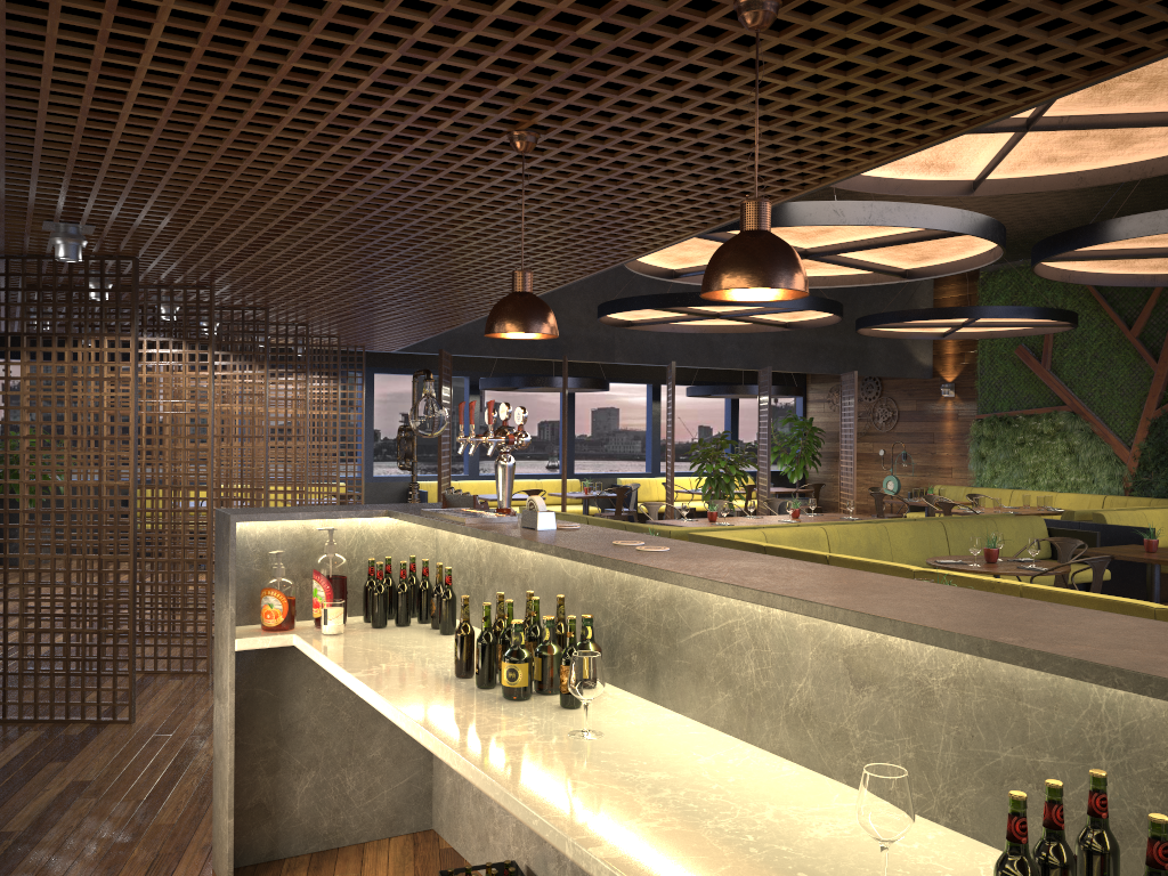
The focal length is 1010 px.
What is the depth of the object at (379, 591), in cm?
395.0
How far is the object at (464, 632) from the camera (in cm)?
316.5
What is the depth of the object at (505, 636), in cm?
309.2
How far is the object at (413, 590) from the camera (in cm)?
418.2
